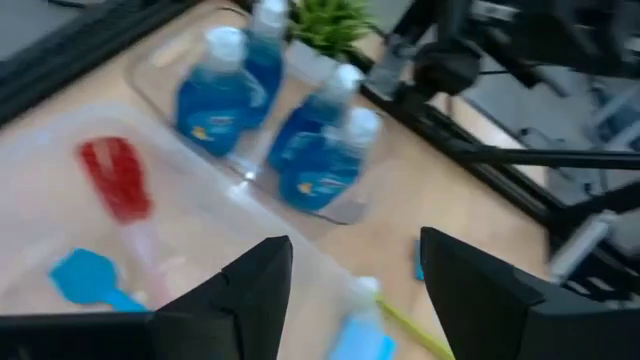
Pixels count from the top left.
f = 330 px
What do the fingertips have to move, sideways, up/down and forward/back, to reach the blue brush seen at x=83, y=275? (Unit: centimetres) Round it. Spell it out. twenty-one centimetres to the left, eleven centimetres down and thirteen centimetres forward
